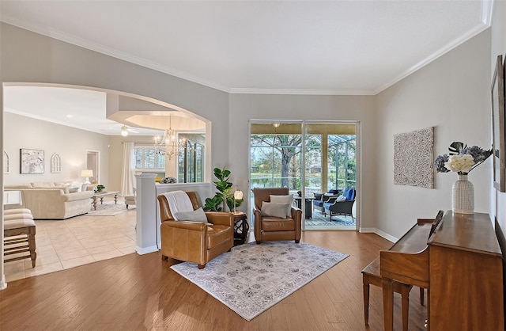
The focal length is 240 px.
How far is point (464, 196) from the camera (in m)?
2.137
